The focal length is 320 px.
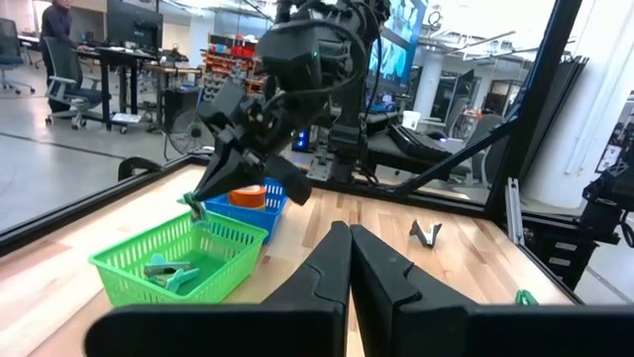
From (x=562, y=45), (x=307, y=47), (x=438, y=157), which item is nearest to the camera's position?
(x=307, y=47)

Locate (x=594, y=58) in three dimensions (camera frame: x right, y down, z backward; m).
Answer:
(2.714, -1.222, -3.133)

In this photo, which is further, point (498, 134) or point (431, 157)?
point (431, 157)

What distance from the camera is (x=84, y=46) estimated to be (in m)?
3.202

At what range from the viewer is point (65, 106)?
11.344 ft

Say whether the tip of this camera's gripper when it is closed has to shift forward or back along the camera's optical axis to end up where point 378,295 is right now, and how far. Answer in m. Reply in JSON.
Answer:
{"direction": "back", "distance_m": 0.040}

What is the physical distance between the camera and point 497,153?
0.791 meters

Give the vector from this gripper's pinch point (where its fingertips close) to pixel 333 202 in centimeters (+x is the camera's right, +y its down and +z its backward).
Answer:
(1.9, 2.5, -57.7)

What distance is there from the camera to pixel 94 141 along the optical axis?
118.40 inches

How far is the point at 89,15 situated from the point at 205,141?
1.713m

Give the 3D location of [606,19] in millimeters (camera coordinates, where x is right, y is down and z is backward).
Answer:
(2733, -1548, -3032)

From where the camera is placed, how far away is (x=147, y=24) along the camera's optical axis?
320.3cm

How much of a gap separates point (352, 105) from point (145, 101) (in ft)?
12.174

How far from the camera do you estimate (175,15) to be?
147.51 inches

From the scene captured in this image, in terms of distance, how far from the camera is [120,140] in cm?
315.9

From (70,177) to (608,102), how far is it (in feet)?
15.618

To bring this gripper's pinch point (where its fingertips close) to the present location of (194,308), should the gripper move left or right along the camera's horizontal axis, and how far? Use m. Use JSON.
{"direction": "left", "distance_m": 0.024}

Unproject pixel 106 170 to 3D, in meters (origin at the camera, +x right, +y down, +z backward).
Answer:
(-1.671, -0.093, -2.491)

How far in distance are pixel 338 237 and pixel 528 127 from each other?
2.394 feet

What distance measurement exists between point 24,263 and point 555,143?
4.266 metres

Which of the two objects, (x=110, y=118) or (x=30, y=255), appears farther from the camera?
(x=110, y=118)

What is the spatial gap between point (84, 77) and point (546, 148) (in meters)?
5.172

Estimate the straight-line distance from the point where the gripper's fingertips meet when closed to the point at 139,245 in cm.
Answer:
31.5

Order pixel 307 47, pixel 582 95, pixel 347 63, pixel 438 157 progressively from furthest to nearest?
pixel 582 95, pixel 438 157, pixel 347 63, pixel 307 47

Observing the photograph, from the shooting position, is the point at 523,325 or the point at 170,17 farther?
the point at 170,17

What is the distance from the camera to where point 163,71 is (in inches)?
133.50

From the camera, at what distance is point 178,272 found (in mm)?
359
